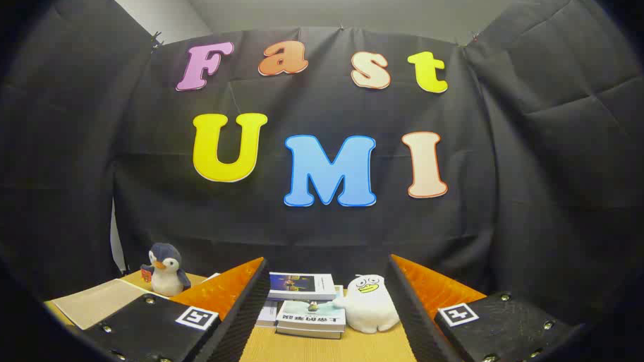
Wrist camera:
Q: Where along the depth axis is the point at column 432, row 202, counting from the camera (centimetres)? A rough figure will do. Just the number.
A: 88
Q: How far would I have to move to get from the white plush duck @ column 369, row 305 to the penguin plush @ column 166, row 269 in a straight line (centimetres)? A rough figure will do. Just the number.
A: 57
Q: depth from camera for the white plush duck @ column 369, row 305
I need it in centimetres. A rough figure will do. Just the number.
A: 48
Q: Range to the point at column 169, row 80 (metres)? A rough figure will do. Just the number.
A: 0.93
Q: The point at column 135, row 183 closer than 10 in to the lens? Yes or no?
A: No.
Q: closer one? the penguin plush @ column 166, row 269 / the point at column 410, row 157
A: penguin plush @ column 166, row 269
